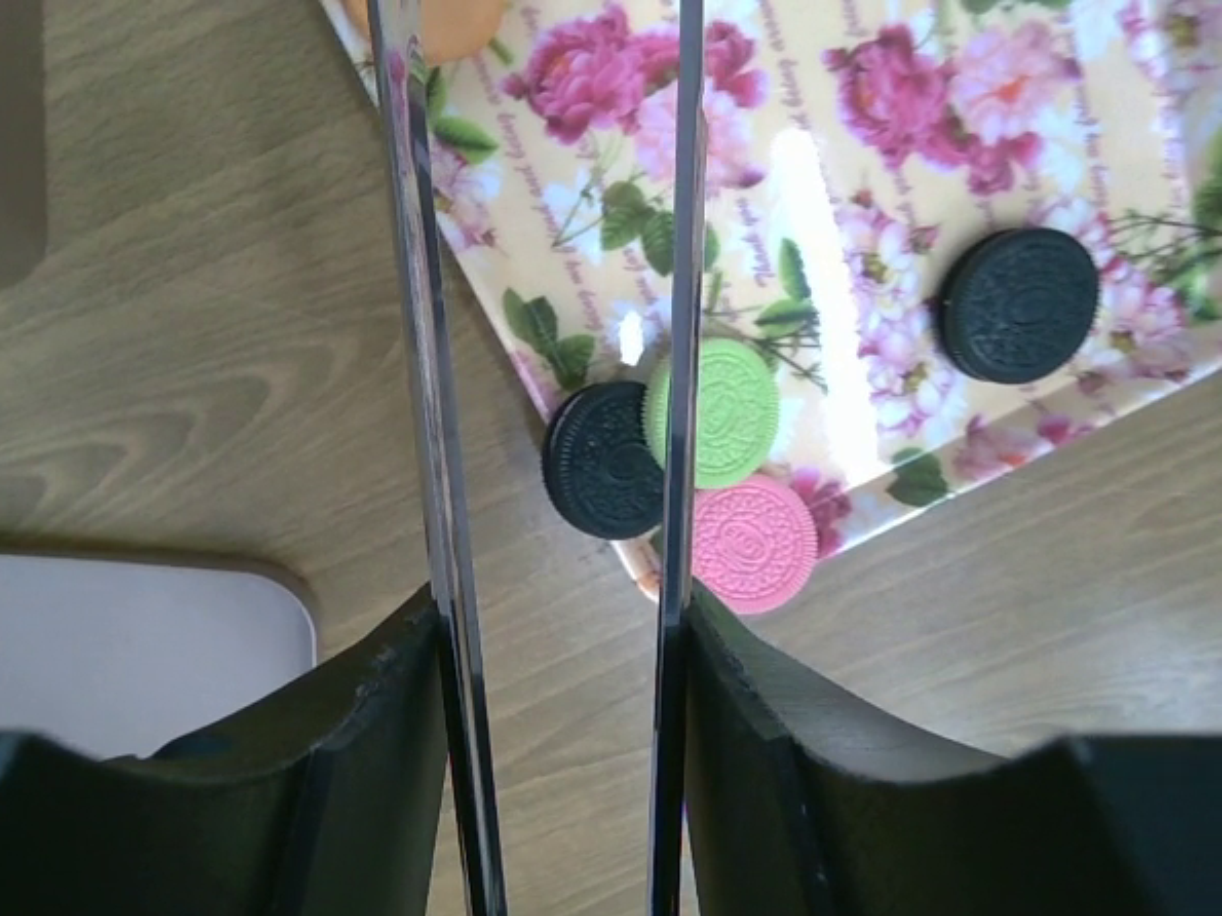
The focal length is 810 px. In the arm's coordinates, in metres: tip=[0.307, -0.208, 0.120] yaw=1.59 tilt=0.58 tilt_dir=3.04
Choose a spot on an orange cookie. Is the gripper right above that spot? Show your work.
Orange cookie: pixel (463, 40)
Spot straight below the gripper: (543, 477)
Error right in the image ≈ -0.018 m
Error up in the image ≈ 0.111 m
Image right, in the arm's axes = (cos(yaw), sin(yaw)) = (cos(1.59), sin(1.59)) = (-0.019, 1.000)
Image up, in the arm's axes = (-sin(yaw), cos(yaw)) = (-1.000, -0.019)
Move = error right * image right + error up * image up = -0.018 * (-0.019, 1.000) + 0.111 * (-1.000, -0.019) = (-0.111, -0.020) m
Target = tip + move = (0.307, -0.208) + (-0.111, -0.020) = (0.196, -0.228) m
Distance to move = sqrt((-0.111)^2 + (-0.020)^2) = 0.113 m
Lined up (within 0.02 m)? 0.113 >= 0.02, so no
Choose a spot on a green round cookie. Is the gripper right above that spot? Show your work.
Green round cookie: pixel (736, 380)
Spot straight below the gripper: (543, 477)
Error right in the image ≈ 0.057 m
Error up in the image ≈ 0.024 m
Image right, in the arm's axes = (cos(yaw), sin(yaw)) = (cos(1.59), sin(1.59)) = (-0.019, 1.000)
Image up, in the arm's axes = (-sin(yaw), cos(yaw)) = (-1.000, -0.019)
Move = error right * image right + error up * image up = 0.057 * (-0.019, 1.000) + 0.024 * (-1.000, -0.019) = (-0.025, 0.057) m
Target = tip + move = (0.307, -0.208) + (-0.025, 0.057) = (0.282, -0.151) m
Distance to move = sqrt((-0.025)^2 + 0.057^2) = 0.062 m
Lined up (within 0.02 m)? 0.062 >= 0.02, so no
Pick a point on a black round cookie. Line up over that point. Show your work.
Black round cookie: pixel (1019, 298)
Spot straight below the gripper: (543, 477)
Error right in the image ≈ 0.141 m
Error up in the image ≈ 0.046 m
Image right, in the arm's axes = (cos(yaw), sin(yaw)) = (cos(1.59), sin(1.59)) = (-0.019, 1.000)
Image up, in the arm's axes = (-sin(yaw), cos(yaw)) = (-1.000, -0.019)
Move = error right * image right + error up * image up = 0.141 * (-0.019, 1.000) + 0.046 * (-1.000, -0.019) = (-0.049, 0.140) m
Target = tip + move = (0.307, -0.208) + (-0.049, 0.140) = (0.258, -0.068) m
Distance to move = sqrt((-0.049)^2 + 0.140^2) = 0.148 m
Lined up to begin with (within 0.02 m)? 0.148 >= 0.02, so no
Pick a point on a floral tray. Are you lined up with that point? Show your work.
Floral tray: pixel (886, 132)
Spot straight below the gripper: (543, 477)
Error right in the image ≈ 0.100 m
Error up in the image ≈ 0.092 m
Image right, in the arm's axes = (cos(yaw), sin(yaw)) = (cos(1.59), sin(1.59)) = (-0.019, 1.000)
Image up, in the arm's axes = (-sin(yaw), cos(yaw)) = (-1.000, -0.019)
Move = error right * image right + error up * image up = 0.100 * (-0.019, 1.000) + 0.092 * (-1.000, -0.019) = (-0.094, 0.098) m
Target = tip + move = (0.307, -0.208) + (-0.094, 0.098) = (0.213, -0.110) m
Distance to move = sqrt((-0.094)^2 + 0.098^2) = 0.136 m
Lined up (within 0.02 m)? 0.136 >= 0.02, so no
